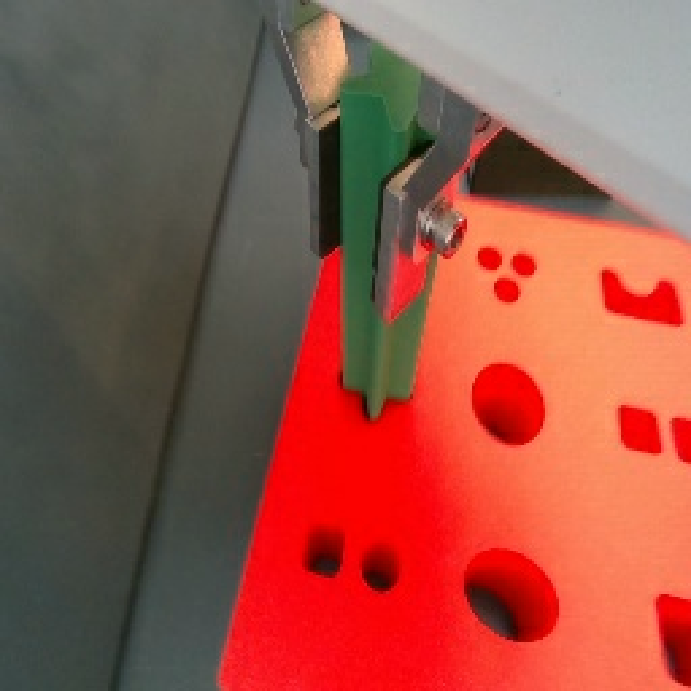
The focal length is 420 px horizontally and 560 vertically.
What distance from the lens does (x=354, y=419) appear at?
20.4cm

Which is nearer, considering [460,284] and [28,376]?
[28,376]

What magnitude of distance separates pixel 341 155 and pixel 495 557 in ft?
0.459

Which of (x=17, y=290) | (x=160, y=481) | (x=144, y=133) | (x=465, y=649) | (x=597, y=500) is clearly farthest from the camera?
(x=144, y=133)

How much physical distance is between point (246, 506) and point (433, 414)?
11.0 cm

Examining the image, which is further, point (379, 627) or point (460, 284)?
point (460, 284)

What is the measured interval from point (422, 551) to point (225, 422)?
0.137 m

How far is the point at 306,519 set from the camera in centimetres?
18.3

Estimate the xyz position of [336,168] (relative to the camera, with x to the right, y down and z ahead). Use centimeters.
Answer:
(0.0, -4.1, 12.9)

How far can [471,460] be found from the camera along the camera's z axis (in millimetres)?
193

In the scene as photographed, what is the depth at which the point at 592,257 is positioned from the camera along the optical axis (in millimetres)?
248

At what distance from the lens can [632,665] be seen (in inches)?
6.17

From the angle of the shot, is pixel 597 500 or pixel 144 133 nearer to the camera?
pixel 597 500

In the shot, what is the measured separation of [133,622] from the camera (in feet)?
0.691

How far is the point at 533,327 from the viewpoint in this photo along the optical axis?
0.226m

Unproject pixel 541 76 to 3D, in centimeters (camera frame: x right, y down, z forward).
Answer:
(3.1, -3.1, 6.4)

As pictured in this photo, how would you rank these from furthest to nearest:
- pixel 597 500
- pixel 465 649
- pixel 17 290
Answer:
pixel 17 290, pixel 597 500, pixel 465 649

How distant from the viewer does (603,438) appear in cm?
19.7

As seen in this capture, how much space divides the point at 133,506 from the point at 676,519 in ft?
0.845

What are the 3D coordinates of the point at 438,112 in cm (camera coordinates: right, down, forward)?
(2.3, -4.0, 9.4)

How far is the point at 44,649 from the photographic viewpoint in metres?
0.178

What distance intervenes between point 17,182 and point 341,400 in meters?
0.192

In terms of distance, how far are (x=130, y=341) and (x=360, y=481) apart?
0.151 m
